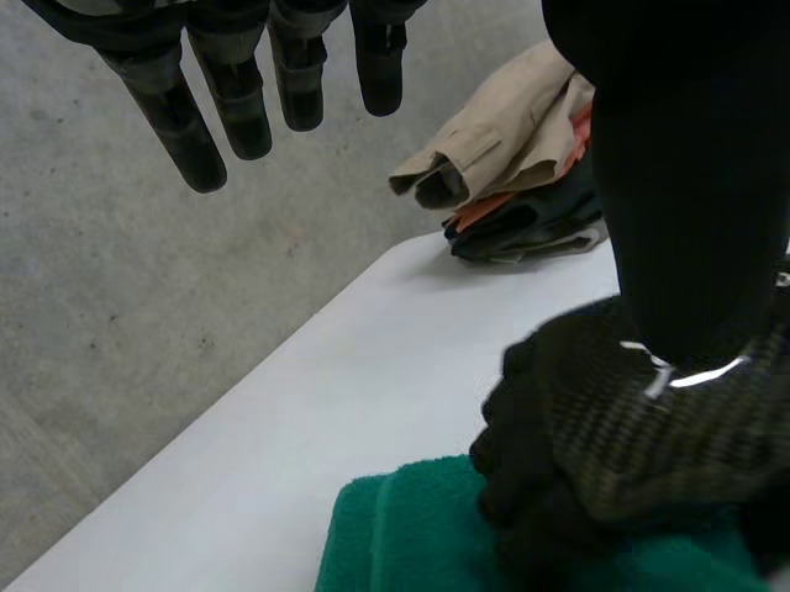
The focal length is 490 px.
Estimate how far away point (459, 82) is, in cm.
121.6
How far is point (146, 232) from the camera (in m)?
0.619
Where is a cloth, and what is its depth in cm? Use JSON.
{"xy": [509, 142], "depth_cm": 50.4}
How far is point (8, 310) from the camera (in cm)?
50.7
